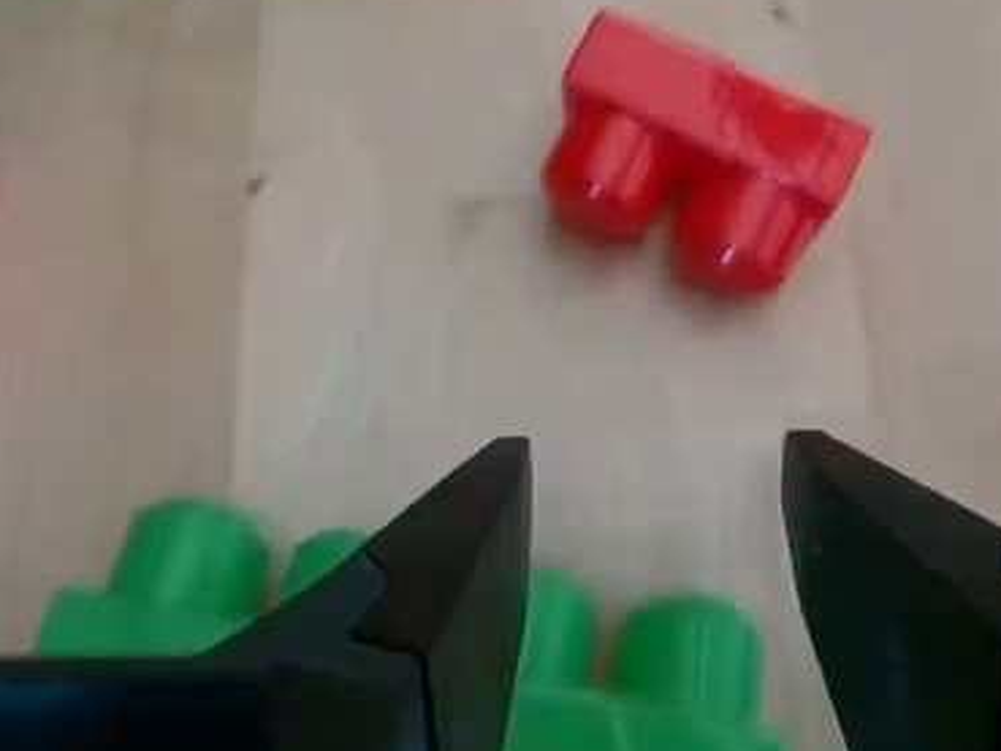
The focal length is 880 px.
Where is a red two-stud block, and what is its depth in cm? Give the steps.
Pixel: (684, 131)
Edges: (568, 105), (820, 224)
Size in pixels = √((820 - 568)² + (224 - 105)²) = 279 px
Real size ≈ 5.9 cm
Depth = focal length · real size / size in pixels = 880 · 5.9 / 279 = 18.6 cm
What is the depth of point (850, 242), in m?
0.205
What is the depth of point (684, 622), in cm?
15.5
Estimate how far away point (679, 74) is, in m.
0.184
